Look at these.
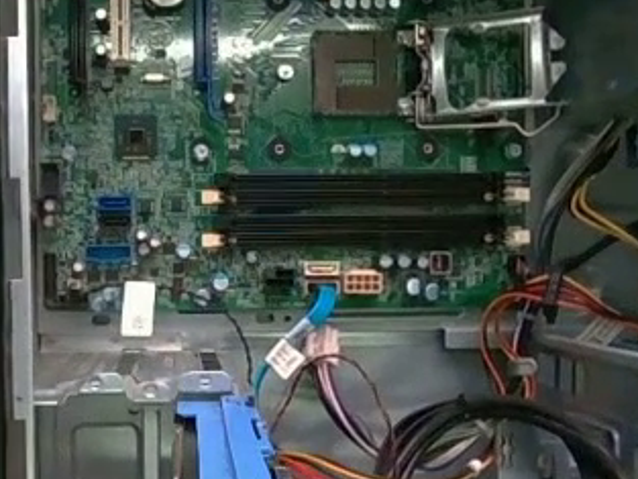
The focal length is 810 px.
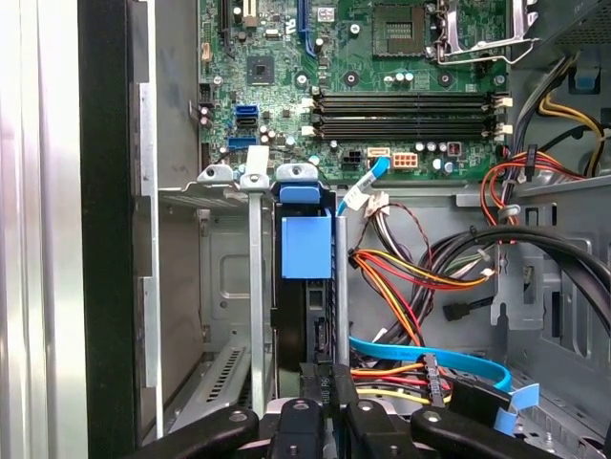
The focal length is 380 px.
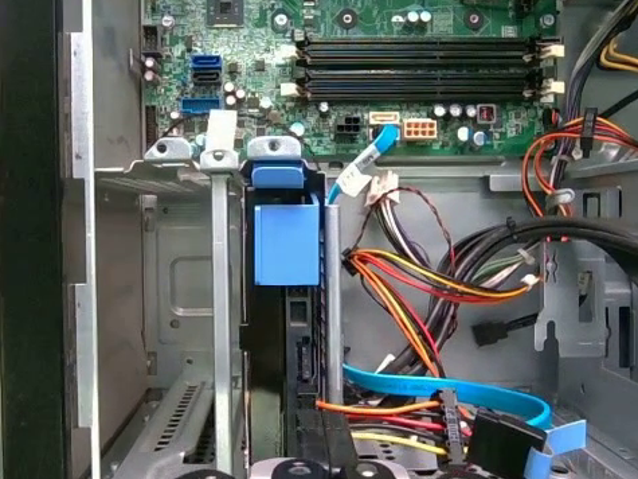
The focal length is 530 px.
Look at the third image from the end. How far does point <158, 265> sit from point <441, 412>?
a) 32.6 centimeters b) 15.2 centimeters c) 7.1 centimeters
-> b
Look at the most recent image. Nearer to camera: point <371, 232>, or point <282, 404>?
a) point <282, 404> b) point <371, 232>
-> a
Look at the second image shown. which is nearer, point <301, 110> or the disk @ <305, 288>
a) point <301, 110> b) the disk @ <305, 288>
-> b
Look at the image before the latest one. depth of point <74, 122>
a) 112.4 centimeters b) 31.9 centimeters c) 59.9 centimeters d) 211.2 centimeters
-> b
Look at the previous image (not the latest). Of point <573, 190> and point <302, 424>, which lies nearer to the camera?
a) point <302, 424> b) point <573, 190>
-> a
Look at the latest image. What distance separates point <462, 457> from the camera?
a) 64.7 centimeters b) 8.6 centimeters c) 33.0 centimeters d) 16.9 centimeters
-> d
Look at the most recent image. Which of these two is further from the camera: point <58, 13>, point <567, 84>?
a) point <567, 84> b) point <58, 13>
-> a
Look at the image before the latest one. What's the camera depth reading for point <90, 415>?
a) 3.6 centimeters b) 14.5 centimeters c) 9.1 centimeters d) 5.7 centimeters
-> b
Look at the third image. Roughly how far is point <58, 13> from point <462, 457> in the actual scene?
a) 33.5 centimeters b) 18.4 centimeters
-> b
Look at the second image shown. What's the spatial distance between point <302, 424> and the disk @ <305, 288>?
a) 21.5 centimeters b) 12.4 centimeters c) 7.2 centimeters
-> c
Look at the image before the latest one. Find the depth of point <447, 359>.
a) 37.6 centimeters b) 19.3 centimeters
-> b
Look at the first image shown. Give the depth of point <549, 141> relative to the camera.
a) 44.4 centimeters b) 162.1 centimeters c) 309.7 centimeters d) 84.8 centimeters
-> a
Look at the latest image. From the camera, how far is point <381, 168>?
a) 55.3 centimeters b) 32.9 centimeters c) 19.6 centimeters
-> b
